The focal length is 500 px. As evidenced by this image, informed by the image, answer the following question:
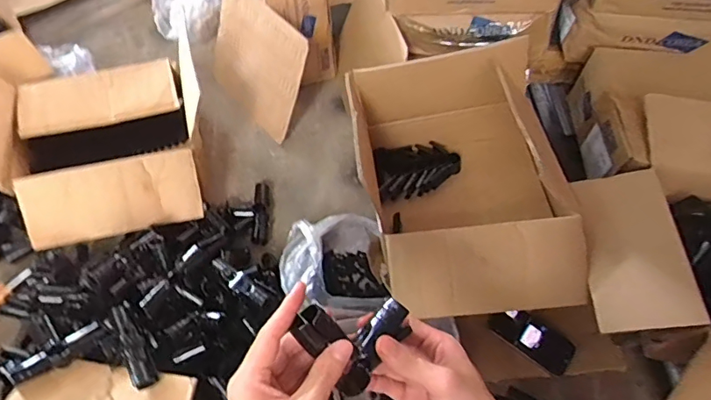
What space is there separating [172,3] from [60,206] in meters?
0.670

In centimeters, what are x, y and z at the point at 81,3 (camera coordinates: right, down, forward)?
(-81.2, -58.0, 145.4)

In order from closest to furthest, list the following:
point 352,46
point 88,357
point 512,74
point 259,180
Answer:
1. point 88,357
2. point 512,74
3. point 259,180
4. point 352,46

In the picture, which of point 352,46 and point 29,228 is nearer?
point 29,228

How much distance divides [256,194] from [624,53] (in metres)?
0.780

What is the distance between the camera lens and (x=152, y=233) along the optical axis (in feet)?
2.768

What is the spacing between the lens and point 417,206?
96.2 centimetres

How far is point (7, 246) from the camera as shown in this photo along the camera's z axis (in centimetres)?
95.4

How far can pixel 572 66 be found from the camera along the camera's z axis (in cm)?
106.1

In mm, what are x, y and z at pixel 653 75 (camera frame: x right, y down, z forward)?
(600, -250, 1006)

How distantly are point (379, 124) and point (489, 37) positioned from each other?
274 millimetres

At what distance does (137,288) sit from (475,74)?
67.0cm

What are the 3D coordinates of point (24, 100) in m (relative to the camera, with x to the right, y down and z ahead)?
(-0.675, -0.203, 1.001)

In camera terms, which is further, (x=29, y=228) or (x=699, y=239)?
(x=29, y=228)

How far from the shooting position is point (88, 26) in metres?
1.392

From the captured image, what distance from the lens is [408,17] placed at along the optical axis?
993 millimetres

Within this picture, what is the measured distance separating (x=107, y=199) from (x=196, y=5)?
619 millimetres

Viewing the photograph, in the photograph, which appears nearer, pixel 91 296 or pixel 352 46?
pixel 91 296

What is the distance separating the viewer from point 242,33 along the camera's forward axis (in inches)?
44.44

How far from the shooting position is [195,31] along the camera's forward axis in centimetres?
129.2

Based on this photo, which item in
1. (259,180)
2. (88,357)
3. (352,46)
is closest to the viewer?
(88,357)

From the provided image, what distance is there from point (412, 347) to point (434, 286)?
0.334 meters

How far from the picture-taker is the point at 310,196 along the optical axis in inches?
41.53
